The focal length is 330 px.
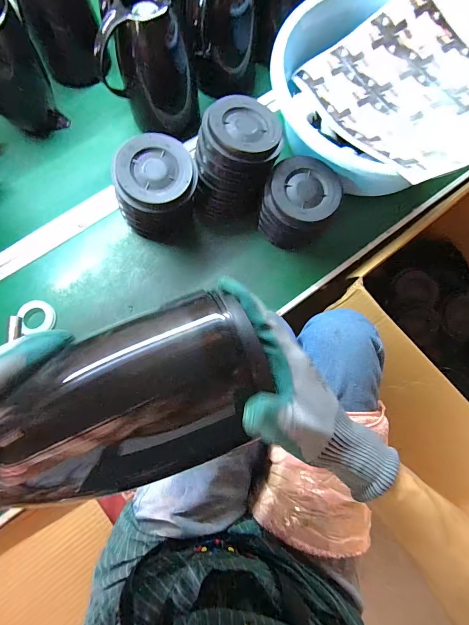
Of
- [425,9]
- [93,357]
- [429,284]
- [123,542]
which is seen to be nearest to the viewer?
[93,357]

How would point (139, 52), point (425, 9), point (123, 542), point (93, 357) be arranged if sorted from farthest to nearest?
point (425, 9)
point (139, 52)
point (123, 542)
point (93, 357)

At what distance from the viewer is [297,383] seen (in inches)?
9.96

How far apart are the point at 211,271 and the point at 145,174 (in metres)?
0.203

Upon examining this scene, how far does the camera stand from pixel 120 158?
0.467m

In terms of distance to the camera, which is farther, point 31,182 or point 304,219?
point 31,182

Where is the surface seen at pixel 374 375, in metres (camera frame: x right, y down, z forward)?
(0.178, 0.081, 0.414)

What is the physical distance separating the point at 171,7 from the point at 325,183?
0.340 meters

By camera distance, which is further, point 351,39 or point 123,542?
point 351,39

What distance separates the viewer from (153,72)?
1.727ft

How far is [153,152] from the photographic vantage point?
1.583ft

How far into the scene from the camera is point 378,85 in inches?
22.12

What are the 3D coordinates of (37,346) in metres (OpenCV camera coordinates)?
(-0.139, 0.024, 0.229)

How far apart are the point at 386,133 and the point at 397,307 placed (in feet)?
1.507

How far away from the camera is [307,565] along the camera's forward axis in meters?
0.399

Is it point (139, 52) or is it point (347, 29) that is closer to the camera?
point (139, 52)

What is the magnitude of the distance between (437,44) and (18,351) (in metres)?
0.759

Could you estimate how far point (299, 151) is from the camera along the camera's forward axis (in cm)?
51.3

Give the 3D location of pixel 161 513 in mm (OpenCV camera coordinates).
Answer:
(-92, 255, 411)

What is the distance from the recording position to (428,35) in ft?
1.815

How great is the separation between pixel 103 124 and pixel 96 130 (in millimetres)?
18

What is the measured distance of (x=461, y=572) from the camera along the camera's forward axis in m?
0.242

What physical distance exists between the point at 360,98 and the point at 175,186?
1.186ft
